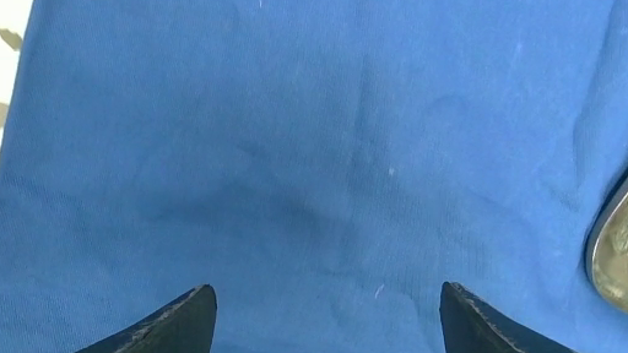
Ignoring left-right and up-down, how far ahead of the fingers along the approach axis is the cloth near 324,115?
6.4cm

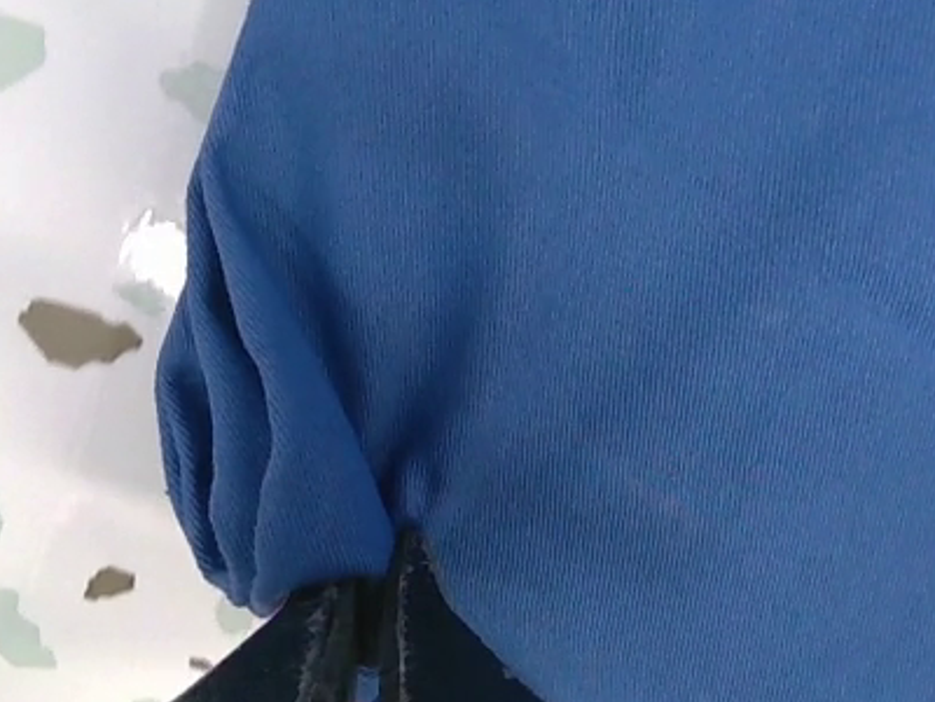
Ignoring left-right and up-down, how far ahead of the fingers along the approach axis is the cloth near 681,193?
2.6cm

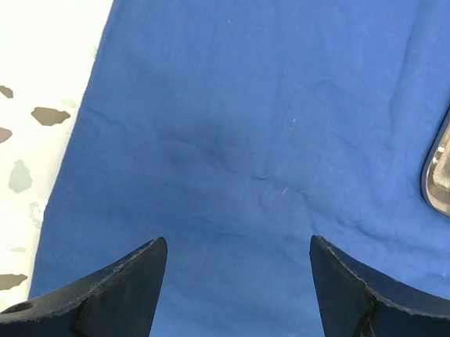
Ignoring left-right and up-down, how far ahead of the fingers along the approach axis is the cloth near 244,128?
9.3cm

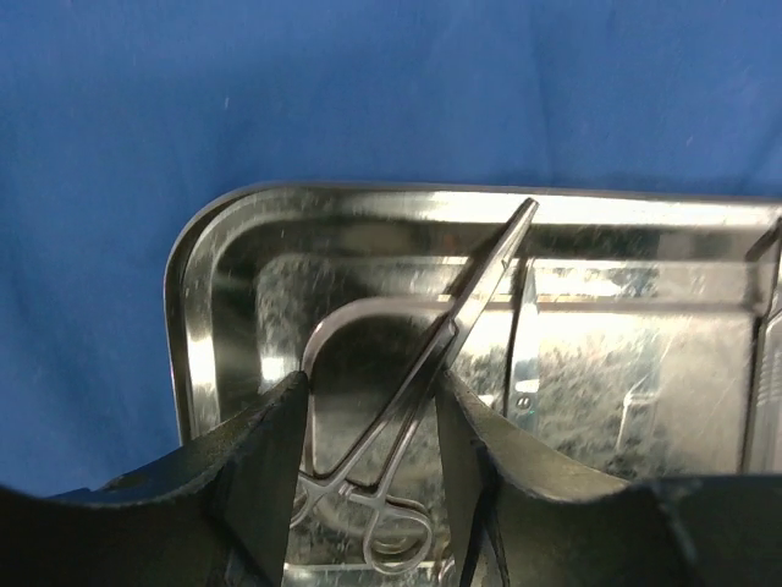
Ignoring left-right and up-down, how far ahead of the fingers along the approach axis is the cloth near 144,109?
4.0cm

